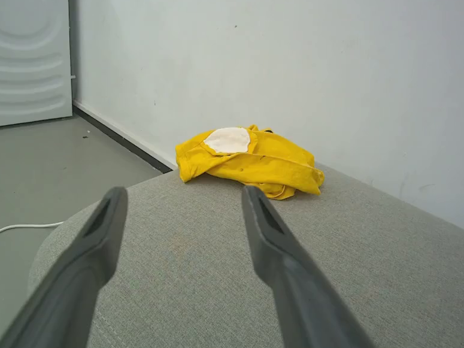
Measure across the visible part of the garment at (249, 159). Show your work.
Physical size: about 22.5 cm
Endpoints: (177, 146), (323, 173)
Size in pixels = sqrt((323 - 177)^2 + (173 - 146)^2) = 148 px
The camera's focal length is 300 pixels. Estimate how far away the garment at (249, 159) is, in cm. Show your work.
Distance = focal length * physical size / size in pixels = 300 * 22.5 / 148 = 45.6 cm
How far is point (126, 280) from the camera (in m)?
0.295
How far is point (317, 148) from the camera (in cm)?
71.7
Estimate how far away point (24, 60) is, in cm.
123.6
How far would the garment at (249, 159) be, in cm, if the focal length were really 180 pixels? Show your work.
Distance = focal length * physical size / size in pixels = 180 * 22.5 / 148 = 27.4 cm
